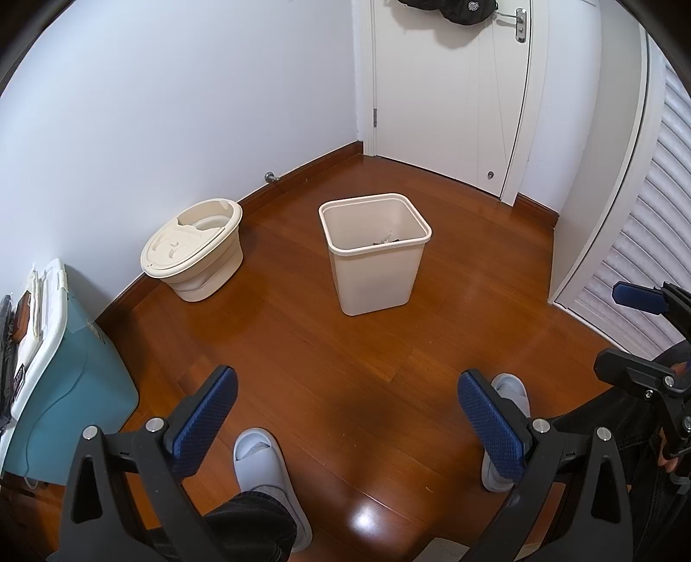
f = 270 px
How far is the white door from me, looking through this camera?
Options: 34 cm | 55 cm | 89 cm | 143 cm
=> 89 cm
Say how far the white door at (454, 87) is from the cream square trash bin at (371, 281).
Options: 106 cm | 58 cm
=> 106 cm
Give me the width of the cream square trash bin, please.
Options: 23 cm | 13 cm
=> 23 cm
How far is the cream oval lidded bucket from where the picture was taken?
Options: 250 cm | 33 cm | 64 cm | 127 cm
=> 64 cm
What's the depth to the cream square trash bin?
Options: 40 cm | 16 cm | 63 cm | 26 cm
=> 63 cm
